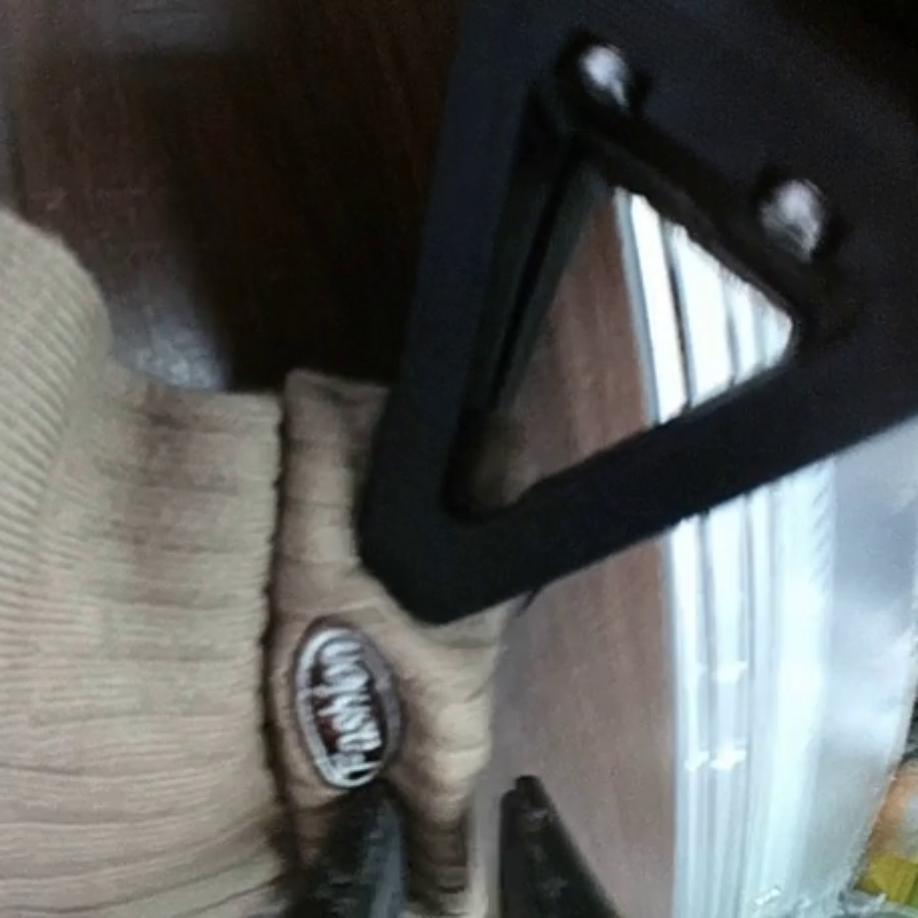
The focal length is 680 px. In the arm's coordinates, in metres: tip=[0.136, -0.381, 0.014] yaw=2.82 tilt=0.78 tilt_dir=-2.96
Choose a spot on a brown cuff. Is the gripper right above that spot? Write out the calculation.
Brown cuff: at (376, 692)
Spot straight below the gripper: (448, 806)
Offset right in the picture ≈ -0.010 m
Offset up in the picture ≈ 0.022 m
Picture right, in the arm's axes = (cos(yaw), sin(yaw)) = (cos(2.82), sin(2.82)) = (-0.949, 0.316)
Picture up, in the arm's axes = (-sin(yaw), cos(yaw)) = (-0.316, -0.949)
Move = offset right · picture right + offset up · picture up = -0.010 · (-0.949, 0.316) + 0.022 · (-0.316, -0.949) = (0.003, -0.024) m
Goal = tip + move = (0.136, -0.381) + (0.003, -0.024) = (0.139, -0.405) m
Distance to move = √(0.003² + (-0.024)²) = 0.024 m
Lined up (within 0.02 m)? 0.024 ≥ 0.02, so no
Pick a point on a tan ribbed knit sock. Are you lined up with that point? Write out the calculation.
Tan ribbed knit sock: at (29, 531)
Spot straight below the gripper: (448, 806)
Offset right in the picture ≈ -0.052 m
Offset up in the picture ≈ 0.047 m
Picture right, in the arm's axes = (cos(yaw), sin(yaw)) = (cos(2.82), sin(2.82)) = (-0.949, 0.316)
Picture up, in the arm's axes = (-sin(yaw), cos(yaw)) = (-0.316, -0.949)
Move = offset right · picture right + offset up · picture up = -0.052 · (-0.949, 0.316) + 0.047 · (-0.316, -0.949) = (0.034, -0.061) m
Goal = tip + move = (0.136, -0.381) + (0.034, -0.061) = (0.170, -0.442) m
Distance to move = √(0.034² + (-0.061)²) = 0.070 m
Lined up (within 0.02 m)? 0.070 ≥ 0.02, so no
